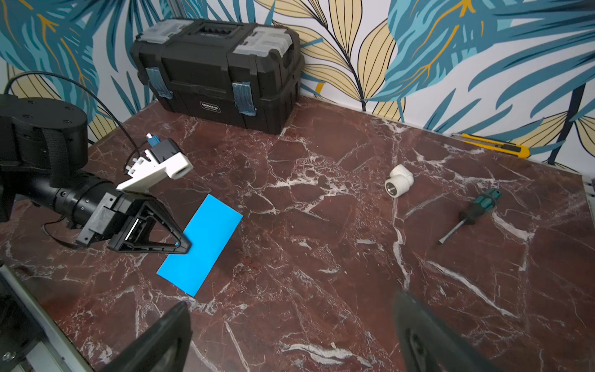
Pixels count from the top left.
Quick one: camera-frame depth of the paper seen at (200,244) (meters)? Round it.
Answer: Its depth is about 0.30 m.
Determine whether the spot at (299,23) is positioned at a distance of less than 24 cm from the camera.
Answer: No.
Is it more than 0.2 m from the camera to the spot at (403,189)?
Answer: Yes.
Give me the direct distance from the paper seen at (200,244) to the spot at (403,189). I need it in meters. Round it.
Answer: About 0.38 m.
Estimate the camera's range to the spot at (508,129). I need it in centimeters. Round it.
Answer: It's roughly 48 cm from the lens.
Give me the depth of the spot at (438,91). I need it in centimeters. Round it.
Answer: Estimated at 50 cm.
